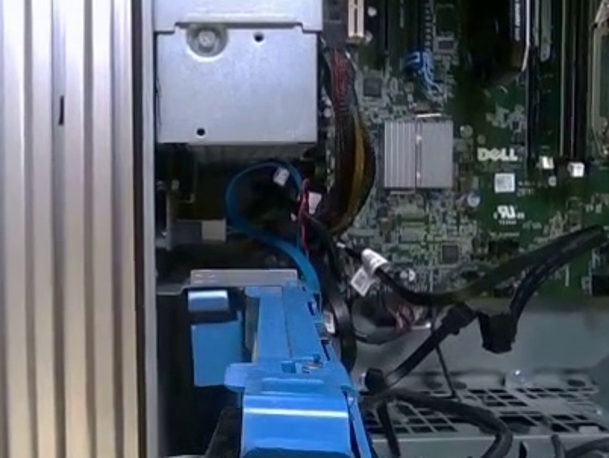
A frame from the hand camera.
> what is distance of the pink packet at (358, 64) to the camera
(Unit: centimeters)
This photo doesn't show any pink packet.
> Please compute the straight-line distance between the spot at pixel (550, 317) and the spot at pixel (159, 70). (Unit: centimeters)
Approx. 32.0 centimeters
> What's the depth of the motherboard at (600, 147) in this frame in centimeters?
Approx. 40.9 centimeters
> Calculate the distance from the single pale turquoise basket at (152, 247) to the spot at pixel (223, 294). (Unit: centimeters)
I'd need a view that shows the single pale turquoise basket, and this one doesn't.
